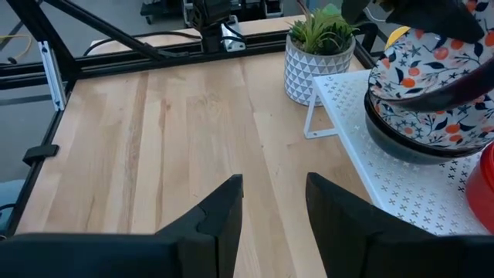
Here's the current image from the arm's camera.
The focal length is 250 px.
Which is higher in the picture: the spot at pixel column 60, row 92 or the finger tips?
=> the spot at pixel column 60, row 92
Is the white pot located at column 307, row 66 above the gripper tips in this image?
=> yes
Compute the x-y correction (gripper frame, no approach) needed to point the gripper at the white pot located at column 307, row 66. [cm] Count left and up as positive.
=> (-9.8, +2.2)
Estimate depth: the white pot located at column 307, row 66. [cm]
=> 46.7
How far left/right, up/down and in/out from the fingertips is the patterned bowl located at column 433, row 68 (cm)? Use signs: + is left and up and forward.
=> (-16.6, +3.7, +15.2)
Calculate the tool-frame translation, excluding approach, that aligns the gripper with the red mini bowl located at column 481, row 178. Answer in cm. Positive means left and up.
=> (-20.8, -6.0)
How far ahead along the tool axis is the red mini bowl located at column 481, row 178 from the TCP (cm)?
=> 11.1
